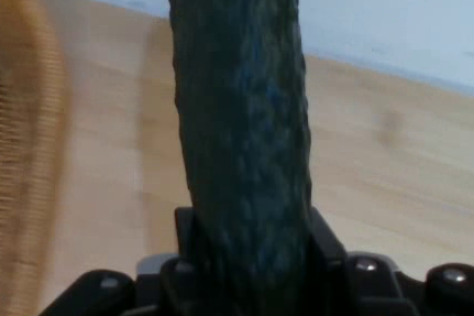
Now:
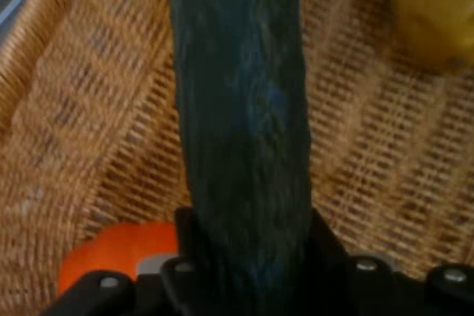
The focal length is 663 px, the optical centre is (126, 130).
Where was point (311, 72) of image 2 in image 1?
out of view
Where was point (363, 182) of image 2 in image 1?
out of view
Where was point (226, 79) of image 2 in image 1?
moved
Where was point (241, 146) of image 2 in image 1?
moved
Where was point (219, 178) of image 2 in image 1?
moved
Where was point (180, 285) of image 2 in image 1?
on the gripper
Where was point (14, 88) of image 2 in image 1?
out of view
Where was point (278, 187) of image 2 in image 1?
moved
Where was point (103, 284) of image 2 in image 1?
on the gripper
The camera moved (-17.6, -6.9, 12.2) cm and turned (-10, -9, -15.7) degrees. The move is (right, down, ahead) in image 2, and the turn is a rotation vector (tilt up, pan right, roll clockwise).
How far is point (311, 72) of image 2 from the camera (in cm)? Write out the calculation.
Match in image 1: out of view, so can't triangulate
Depth: about 34.3 cm
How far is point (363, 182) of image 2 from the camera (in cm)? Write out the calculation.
Match in image 1: out of view, so can't triangulate
Depth: about 32.4 cm
